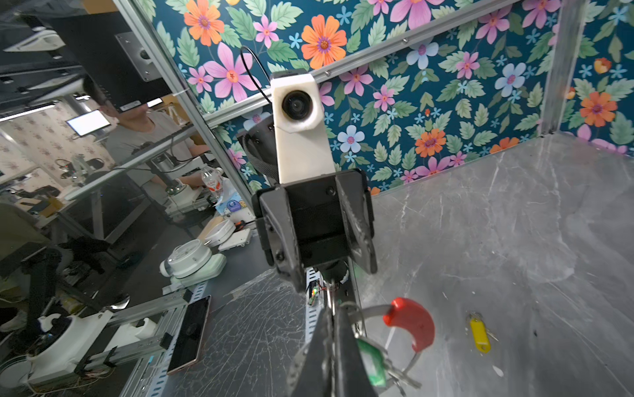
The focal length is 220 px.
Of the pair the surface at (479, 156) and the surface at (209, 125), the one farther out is the surface at (479, 156).
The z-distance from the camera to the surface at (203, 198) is 1.17 meters.
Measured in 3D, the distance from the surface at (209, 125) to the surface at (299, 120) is 0.58 meters.
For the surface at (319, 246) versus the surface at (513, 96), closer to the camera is the surface at (319, 246).
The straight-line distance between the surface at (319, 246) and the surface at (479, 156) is 0.82 meters.
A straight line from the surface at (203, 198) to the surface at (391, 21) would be 1.12 meters long.
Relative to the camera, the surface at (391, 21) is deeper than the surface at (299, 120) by 0.40 meters.
